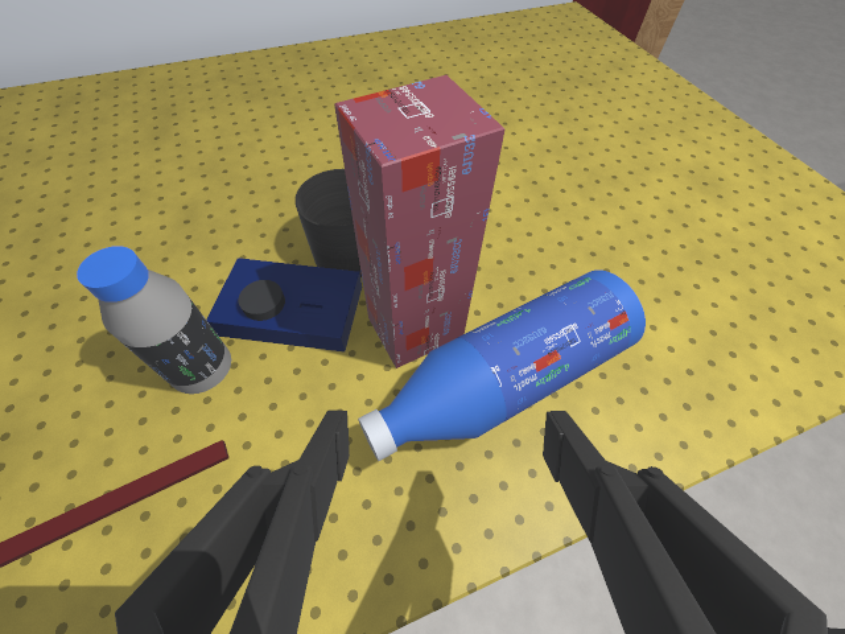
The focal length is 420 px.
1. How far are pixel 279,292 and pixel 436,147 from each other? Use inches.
7.9 inches
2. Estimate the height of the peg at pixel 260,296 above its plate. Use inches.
0.4 inches
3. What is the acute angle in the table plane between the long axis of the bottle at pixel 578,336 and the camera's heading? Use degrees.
58°
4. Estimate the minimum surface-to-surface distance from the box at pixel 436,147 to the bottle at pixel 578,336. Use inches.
0.6 inches
